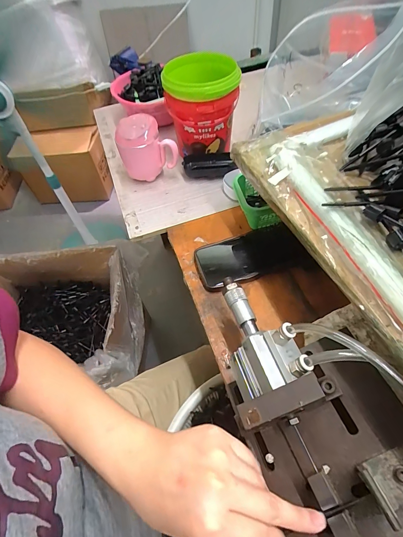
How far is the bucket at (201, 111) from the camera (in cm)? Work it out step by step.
Edges: (201, 51), (201, 154)
Physical size ~ 19.8 cm
Apparent size = 154 - 51 = 103 px
Focal length ~ 290 px
Distance = focal length * physical size / apparent size = 290 * 19.8 / 103 = 55.7 cm
